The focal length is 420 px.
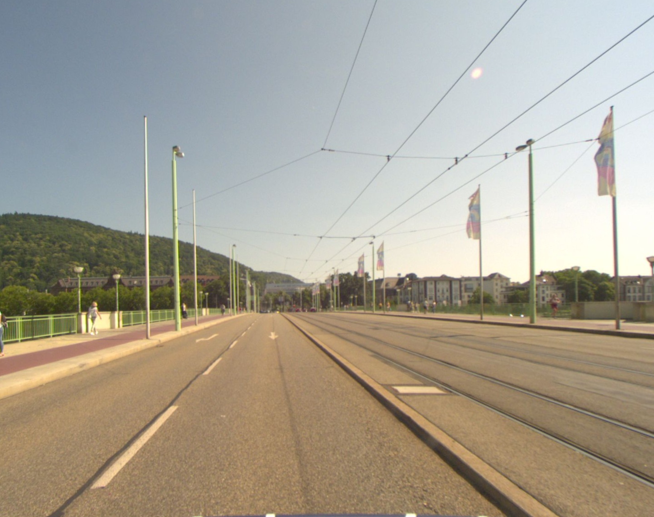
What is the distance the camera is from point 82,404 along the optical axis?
661 cm

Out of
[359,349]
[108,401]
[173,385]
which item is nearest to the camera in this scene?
[108,401]

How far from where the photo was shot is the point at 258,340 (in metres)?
18.4

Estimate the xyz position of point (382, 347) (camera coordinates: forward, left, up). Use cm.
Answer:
(1422, -175, -306)

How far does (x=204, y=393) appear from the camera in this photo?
747 cm

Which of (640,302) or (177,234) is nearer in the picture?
(177,234)

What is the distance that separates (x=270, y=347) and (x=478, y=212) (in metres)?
22.3

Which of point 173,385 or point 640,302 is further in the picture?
point 640,302

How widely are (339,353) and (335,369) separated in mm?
2450

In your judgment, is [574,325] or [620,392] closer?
[620,392]

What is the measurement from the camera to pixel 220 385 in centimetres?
825

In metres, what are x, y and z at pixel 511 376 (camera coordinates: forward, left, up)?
(8.80, -3.65, -2.43)

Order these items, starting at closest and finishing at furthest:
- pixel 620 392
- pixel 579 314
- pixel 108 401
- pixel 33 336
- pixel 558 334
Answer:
pixel 108 401
pixel 620 392
pixel 33 336
pixel 558 334
pixel 579 314

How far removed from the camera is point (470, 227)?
3224cm

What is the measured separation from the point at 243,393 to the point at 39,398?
4.05 metres

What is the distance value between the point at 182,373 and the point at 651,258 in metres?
25.1

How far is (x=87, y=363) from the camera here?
1050 centimetres

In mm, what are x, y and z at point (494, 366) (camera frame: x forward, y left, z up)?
(10335, -3896, -2610)

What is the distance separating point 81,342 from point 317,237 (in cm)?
1382

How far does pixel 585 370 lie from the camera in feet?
31.7

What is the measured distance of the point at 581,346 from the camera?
15.3 meters

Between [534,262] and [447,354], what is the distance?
646 inches

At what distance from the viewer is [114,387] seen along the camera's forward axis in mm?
8058
